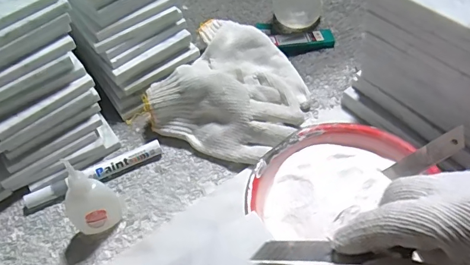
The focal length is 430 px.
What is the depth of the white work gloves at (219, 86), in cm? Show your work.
Opposite edges: (158, 133), (266, 35)
True span parallel to the image plane ≈ 16.3 cm
Span in the image = sqrt((266 - 158)^2 + (133 - 35)^2) = 146 px
Depth = focal length * true span / span in the image = 430 * 16.3 / 146 = 48.0 cm
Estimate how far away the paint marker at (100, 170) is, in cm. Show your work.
Opposite edges: (24, 205), (159, 146)
True span parallel to the image plane ≈ 15.3 cm
Span in the image = sqrt((159 - 24)^2 + (205 - 146)^2) = 147 px
Depth = focal length * true span / span in the image = 430 * 15.3 / 147 = 44.8 cm
